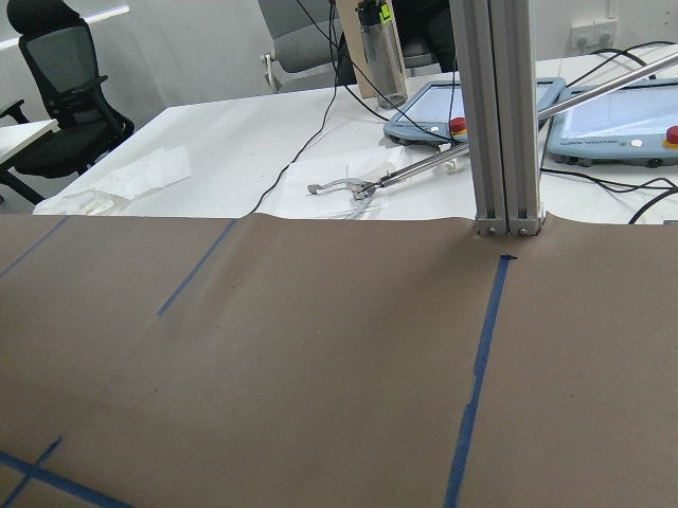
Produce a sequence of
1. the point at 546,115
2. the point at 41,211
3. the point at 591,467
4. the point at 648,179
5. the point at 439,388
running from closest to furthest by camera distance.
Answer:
the point at 591,467 → the point at 439,388 → the point at 648,179 → the point at 546,115 → the point at 41,211

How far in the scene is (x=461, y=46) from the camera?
41.8 centimetres

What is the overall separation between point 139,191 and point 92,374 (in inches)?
26.71

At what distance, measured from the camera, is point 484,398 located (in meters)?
0.405

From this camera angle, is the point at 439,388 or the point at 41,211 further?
the point at 41,211

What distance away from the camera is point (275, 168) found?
105.6cm

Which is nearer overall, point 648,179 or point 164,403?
point 164,403

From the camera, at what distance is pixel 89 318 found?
0.654 metres

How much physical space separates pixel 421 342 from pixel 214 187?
0.739 metres

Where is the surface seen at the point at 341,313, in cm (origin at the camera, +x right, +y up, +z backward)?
(0.1, -6.6, -52.7)

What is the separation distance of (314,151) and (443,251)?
1.911 ft

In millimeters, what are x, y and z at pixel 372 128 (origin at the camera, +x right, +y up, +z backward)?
(70, 270, -1067)

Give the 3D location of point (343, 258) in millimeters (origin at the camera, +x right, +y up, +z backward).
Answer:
(4, -8, -595)

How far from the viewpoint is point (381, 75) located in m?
1.096

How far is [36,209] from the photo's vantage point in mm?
1205

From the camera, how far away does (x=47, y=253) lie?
83.6cm

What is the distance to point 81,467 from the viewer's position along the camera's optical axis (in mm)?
470

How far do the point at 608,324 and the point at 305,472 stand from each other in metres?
0.287

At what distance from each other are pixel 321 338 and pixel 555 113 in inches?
22.79

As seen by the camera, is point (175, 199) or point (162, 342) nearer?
point (162, 342)

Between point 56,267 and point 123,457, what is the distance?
17.42 inches

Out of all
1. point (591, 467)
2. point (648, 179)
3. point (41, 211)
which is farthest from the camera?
point (41, 211)

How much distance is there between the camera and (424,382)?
1.422 ft
